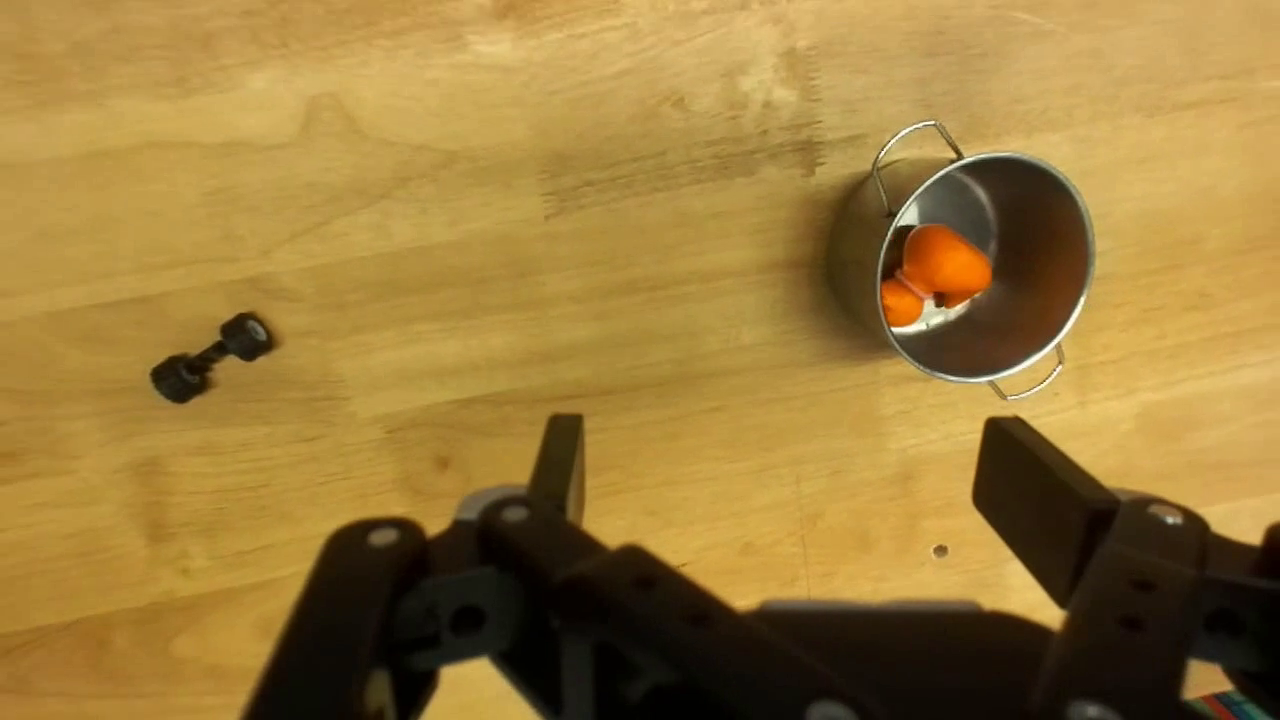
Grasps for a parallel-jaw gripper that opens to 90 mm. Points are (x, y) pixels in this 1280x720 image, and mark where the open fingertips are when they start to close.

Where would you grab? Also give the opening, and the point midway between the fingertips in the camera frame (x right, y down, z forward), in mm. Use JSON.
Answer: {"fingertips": [[194, 323], [237, 377]], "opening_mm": 31, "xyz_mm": [-199, -6, 343]}

